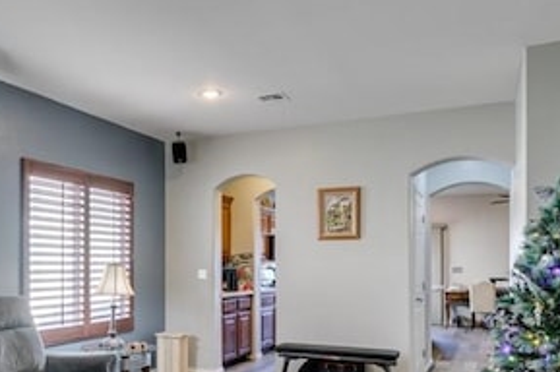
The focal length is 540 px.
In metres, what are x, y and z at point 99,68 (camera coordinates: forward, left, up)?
(4.06, 1.37, 0.87)

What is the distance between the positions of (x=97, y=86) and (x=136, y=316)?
254 cm

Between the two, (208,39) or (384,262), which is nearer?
(208,39)

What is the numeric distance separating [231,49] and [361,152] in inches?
93.0

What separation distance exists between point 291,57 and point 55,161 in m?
2.29

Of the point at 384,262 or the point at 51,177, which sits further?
the point at 384,262

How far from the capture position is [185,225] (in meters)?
6.31

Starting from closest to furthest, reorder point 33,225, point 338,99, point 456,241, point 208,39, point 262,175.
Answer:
point 208,39, point 33,225, point 338,99, point 262,175, point 456,241

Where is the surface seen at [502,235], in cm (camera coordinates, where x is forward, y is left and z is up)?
(1182, -447, -110)

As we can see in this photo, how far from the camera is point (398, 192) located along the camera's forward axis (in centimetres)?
564

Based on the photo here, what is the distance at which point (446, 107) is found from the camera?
5531mm

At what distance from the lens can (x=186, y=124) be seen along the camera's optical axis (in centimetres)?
580

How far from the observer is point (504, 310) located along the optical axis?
3.49 metres

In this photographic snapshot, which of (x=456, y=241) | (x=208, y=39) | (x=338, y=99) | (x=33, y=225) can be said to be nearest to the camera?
(x=208, y=39)

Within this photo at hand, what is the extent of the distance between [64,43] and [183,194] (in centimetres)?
302

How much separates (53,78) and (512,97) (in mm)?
3954

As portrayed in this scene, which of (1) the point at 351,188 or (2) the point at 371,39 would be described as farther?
(1) the point at 351,188

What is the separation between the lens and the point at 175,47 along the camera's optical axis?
3.76 metres

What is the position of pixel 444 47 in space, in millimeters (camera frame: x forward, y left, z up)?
(4043, -1076, 904)

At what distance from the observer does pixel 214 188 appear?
6.30 metres

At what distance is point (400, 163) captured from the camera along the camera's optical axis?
566cm

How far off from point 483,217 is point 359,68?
8.62 metres

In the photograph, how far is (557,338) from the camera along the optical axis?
3.23m
